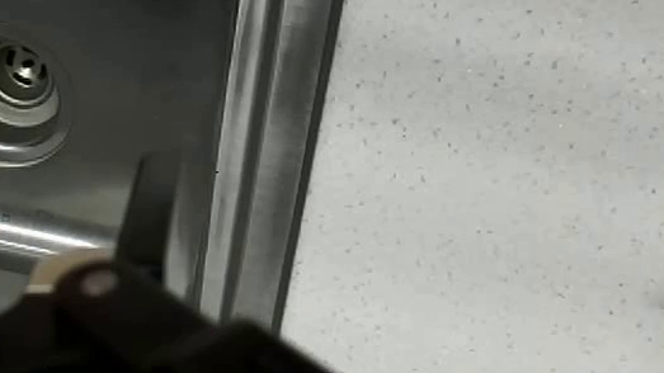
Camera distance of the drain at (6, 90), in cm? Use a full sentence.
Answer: The camera is separated from the drain at (6, 90) by 68.2cm.
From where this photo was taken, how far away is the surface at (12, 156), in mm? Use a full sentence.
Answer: The surface at (12, 156) lies at roughly 674mm from the camera.
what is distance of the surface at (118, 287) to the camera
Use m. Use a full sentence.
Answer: Seen from the camera, the surface at (118, 287) lies at a depth of 0.115m.
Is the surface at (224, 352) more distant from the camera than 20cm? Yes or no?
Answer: no
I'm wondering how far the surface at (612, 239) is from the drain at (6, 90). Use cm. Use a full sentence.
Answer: In the real scene, the drain at (6, 90) and the surface at (612, 239) are separated by 44.1cm, point to point.
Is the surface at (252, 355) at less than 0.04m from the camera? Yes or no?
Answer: no
